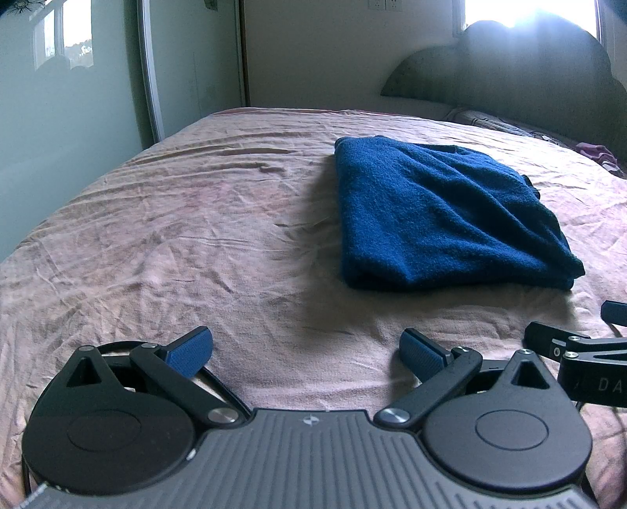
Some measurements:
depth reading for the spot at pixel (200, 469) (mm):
41
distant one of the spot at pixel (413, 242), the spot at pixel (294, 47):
spot at pixel (294, 47)
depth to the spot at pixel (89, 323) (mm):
141
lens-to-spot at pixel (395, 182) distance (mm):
203
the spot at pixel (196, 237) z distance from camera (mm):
218
